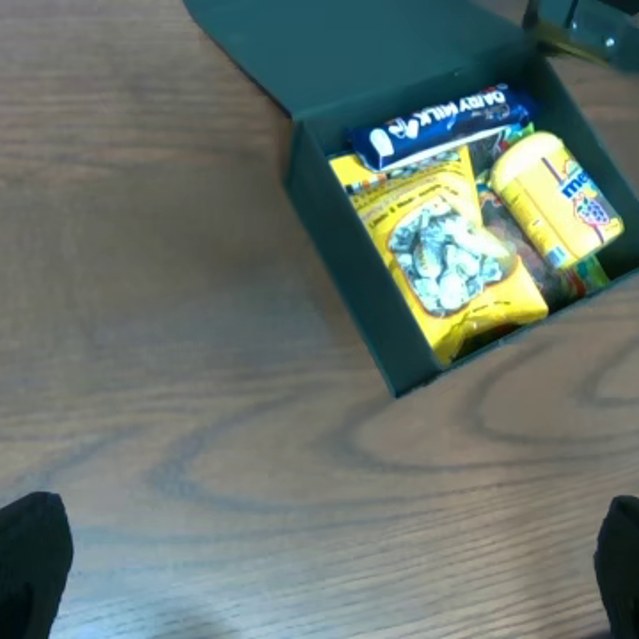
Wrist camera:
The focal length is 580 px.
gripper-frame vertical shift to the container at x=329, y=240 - down by 0.053 m
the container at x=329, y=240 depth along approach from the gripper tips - 0.310 m
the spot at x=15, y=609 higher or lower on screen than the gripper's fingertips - lower
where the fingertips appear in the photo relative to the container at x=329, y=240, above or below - below
